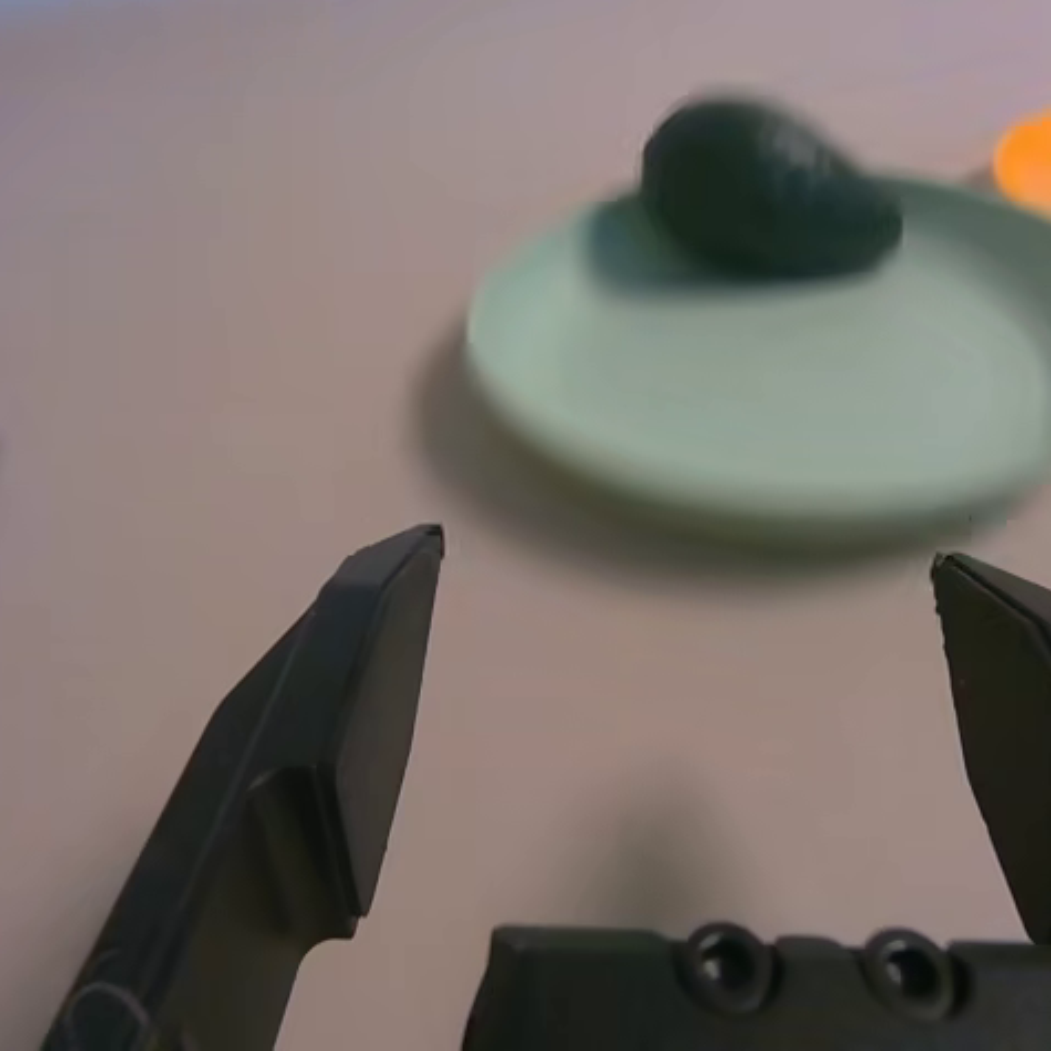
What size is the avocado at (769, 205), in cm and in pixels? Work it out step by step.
True span ~ 7.4 cm
Edges: (667, 120), (848, 271)
Span in the image = sqrt((848 - 667)**2 + (271 - 120)**2) = 236 px
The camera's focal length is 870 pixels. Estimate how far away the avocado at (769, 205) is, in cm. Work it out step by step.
Distance from the camera = focal length * true span / span in the image = 870 * 7.4 / 236 = 27.3 cm
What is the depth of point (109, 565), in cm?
21.1
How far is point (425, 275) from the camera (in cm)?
30.2
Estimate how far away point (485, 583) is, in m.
0.195
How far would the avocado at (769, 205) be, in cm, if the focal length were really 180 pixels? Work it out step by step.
Distance from the camera = focal length * true span / span in the image = 180 * 7.4 / 236 = 5.6 cm
